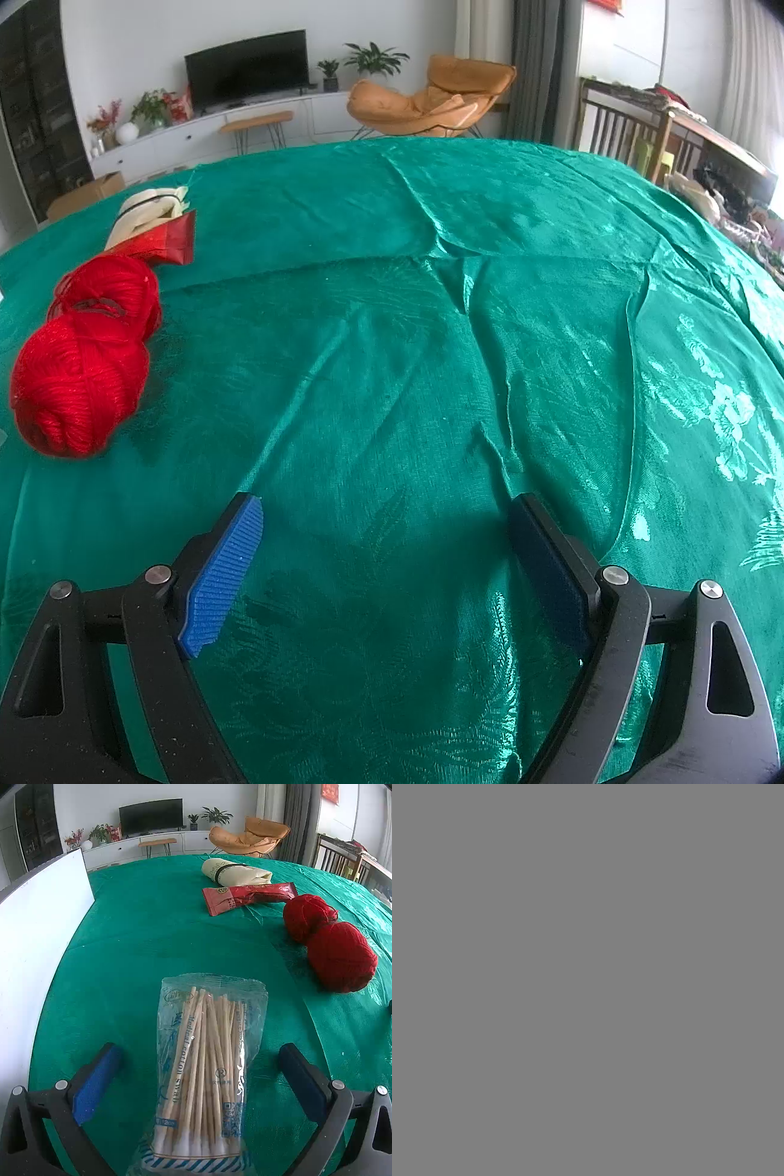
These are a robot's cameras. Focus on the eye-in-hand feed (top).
> Checking: how far is the green tablecloth at (446, 339) from my camera right now?
16.7 cm
> How much distance lies between the green tablecloth at (446, 339) and the yarn at (84, 375), point to point?
15.4 cm
> What is the true 3D distance from the point at (459, 117) to the point at (136, 223)?
165.1 cm
> In this image, is the yarn at (84, 375) over 7 cm away from the camera?
Yes
